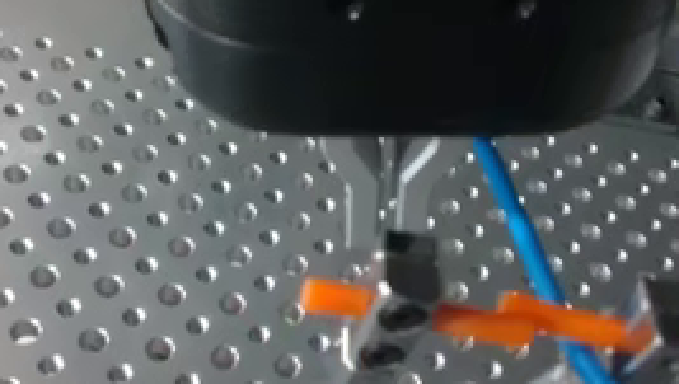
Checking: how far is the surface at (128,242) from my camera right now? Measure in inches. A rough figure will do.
Around 10 inches.

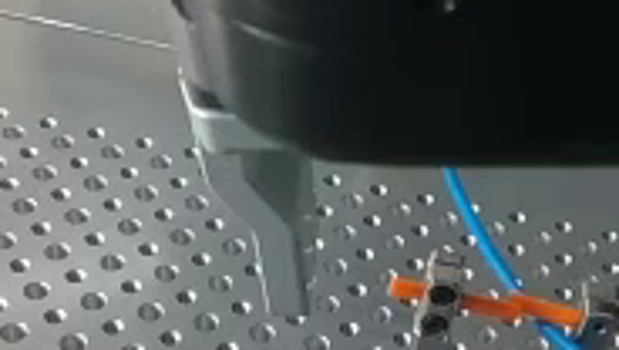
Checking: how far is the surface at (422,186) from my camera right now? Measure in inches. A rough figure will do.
Around 17 inches.

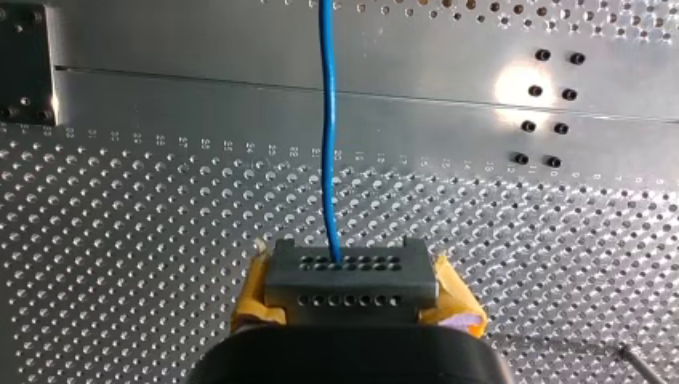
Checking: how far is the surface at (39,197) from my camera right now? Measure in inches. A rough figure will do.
Around 18 inches.

